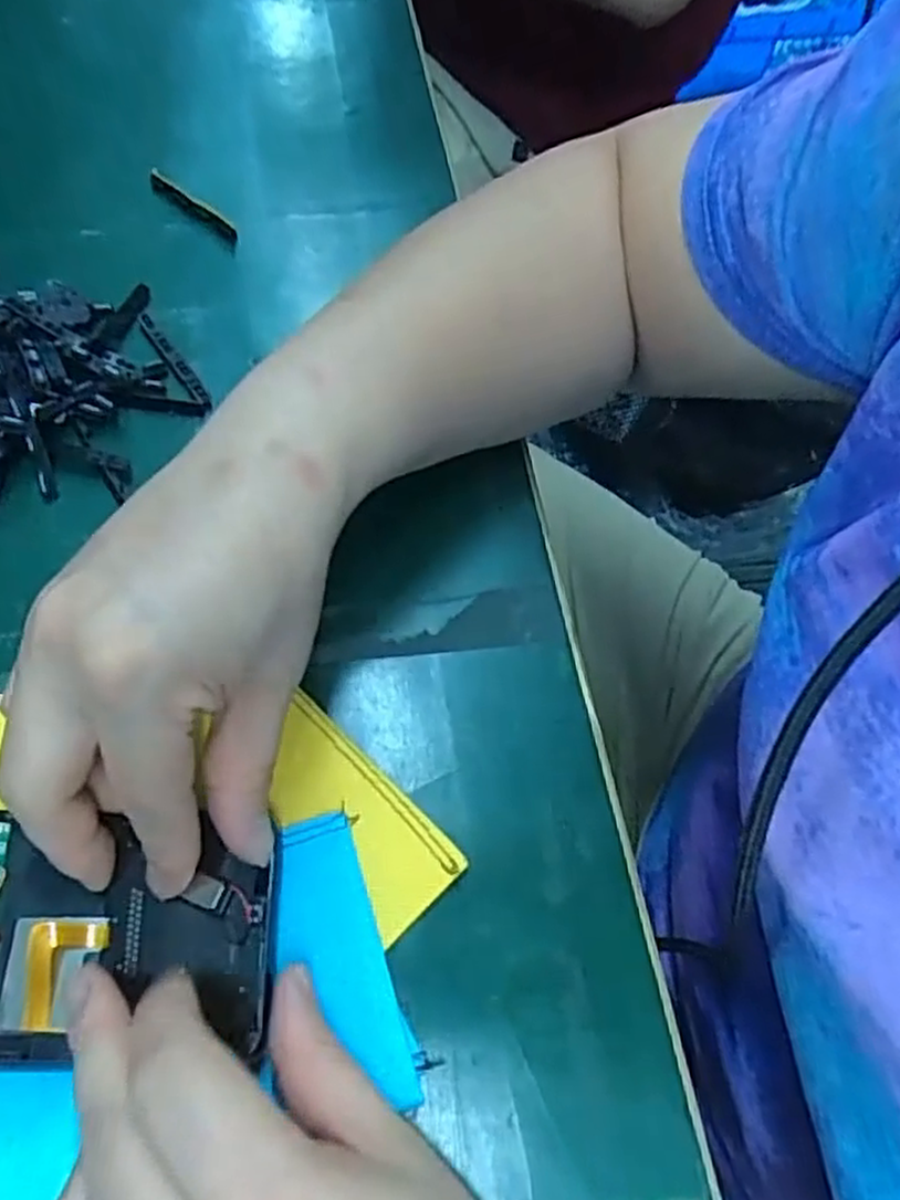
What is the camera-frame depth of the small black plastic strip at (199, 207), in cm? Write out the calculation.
Edge pixels: (149, 176), (238, 240)
Actual size across the view ≈ 5.5 cm
Size in pixels = √((238 - 149)² + (240 - 176)²) = 110 px
Focal length ≈ 830 px
Distance = focal length × actual size / size in pixels = 830 × 5.5 / 110 = 41.5 cm
